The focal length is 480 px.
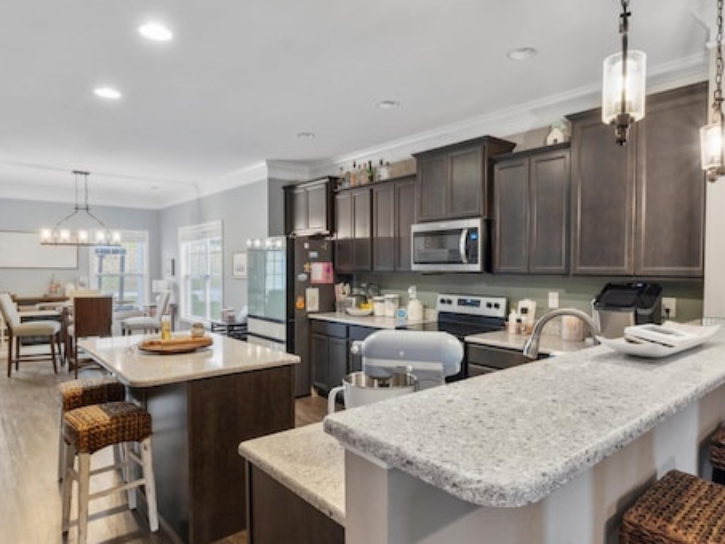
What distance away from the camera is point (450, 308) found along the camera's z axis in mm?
4308

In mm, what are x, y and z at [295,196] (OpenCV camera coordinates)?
(-774, -880, 5653)

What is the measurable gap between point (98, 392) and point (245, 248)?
3.45m

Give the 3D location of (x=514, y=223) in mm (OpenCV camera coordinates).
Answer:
(1118, -355, 3490)

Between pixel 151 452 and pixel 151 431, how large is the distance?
0.16m

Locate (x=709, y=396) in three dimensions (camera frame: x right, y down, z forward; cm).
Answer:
(144, 51, 192)

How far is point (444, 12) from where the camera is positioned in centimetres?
233

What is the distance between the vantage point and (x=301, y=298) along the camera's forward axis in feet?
16.5

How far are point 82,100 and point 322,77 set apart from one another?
1857 millimetres

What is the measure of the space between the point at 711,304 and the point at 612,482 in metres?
1.41

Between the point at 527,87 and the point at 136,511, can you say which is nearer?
the point at 136,511

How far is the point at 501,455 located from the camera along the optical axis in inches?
25.9

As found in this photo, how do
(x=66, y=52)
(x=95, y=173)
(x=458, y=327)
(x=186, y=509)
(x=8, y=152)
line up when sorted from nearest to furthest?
1. (x=186, y=509)
2. (x=66, y=52)
3. (x=458, y=327)
4. (x=8, y=152)
5. (x=95, y=173)

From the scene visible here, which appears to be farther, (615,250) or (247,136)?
(247,136)

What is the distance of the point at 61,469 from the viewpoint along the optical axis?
9.76 feet

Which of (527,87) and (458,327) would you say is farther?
(458,327)

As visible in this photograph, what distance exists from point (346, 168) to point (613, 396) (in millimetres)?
4736

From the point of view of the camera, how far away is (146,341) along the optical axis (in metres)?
3.00

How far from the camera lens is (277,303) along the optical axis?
16.7ft

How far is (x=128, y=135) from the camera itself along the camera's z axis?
181 inches

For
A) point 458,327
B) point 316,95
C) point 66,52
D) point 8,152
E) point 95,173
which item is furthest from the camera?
point 95,173

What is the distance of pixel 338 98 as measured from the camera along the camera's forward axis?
355 cm

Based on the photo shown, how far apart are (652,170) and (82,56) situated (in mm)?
3358
